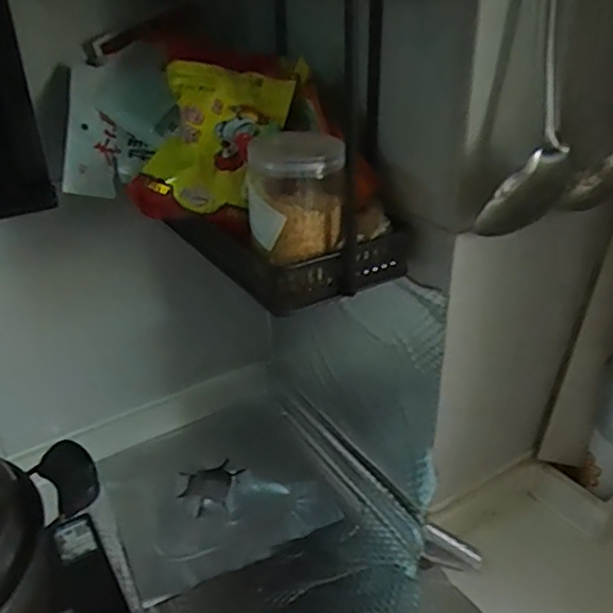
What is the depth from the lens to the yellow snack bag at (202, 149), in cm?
60.8
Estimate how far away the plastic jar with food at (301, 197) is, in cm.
54.8
